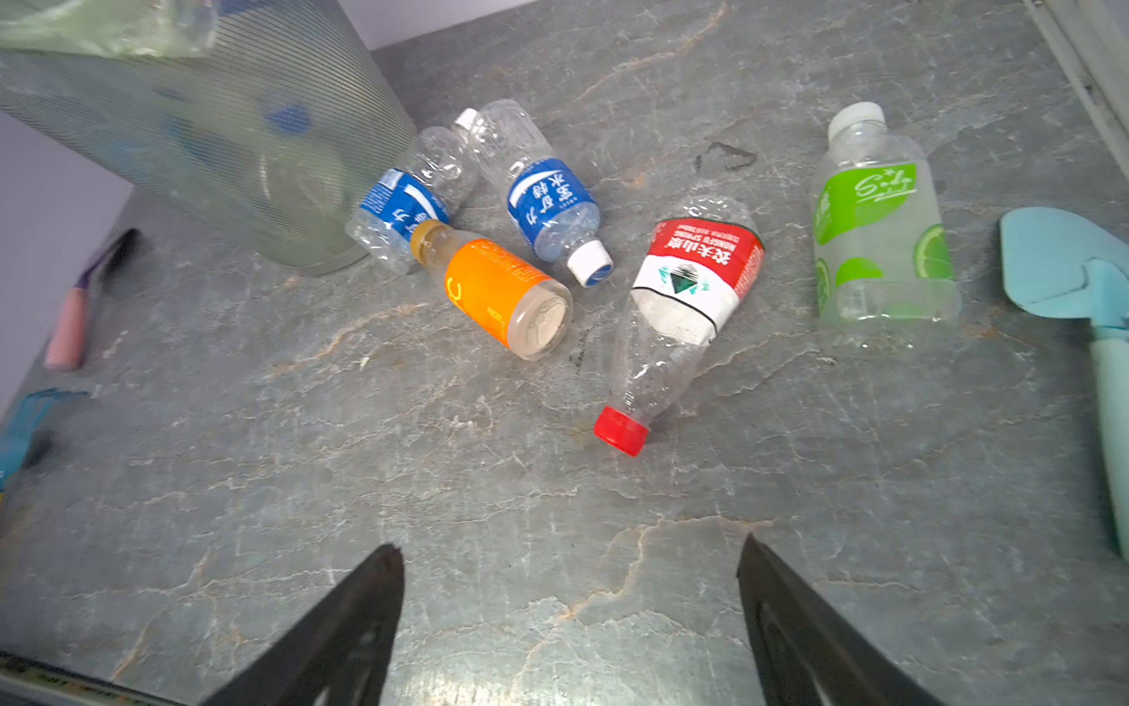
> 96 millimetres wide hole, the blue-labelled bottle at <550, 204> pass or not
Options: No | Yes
Yes
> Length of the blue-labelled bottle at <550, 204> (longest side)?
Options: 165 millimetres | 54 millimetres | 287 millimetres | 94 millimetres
165 millimetres
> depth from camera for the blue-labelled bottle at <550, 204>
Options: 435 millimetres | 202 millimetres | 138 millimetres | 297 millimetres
297 millimetres
